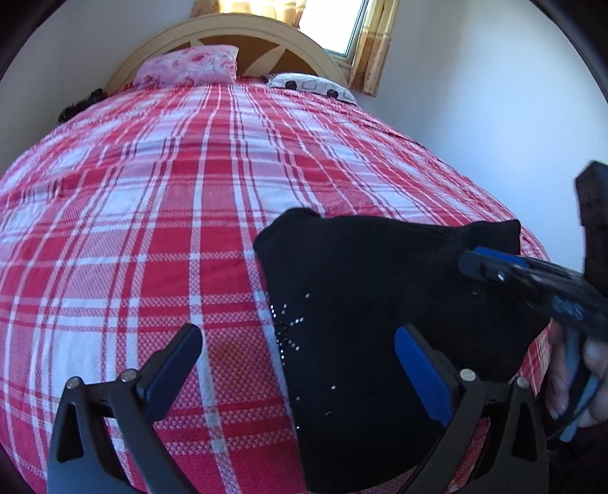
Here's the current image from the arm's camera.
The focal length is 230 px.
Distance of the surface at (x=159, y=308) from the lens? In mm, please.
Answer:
121
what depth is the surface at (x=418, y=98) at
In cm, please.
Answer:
155.4
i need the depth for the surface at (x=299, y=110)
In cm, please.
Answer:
62.5
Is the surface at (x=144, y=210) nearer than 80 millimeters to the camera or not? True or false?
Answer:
False
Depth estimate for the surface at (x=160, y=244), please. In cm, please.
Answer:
15.5
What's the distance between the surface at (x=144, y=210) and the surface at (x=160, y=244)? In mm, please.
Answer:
52
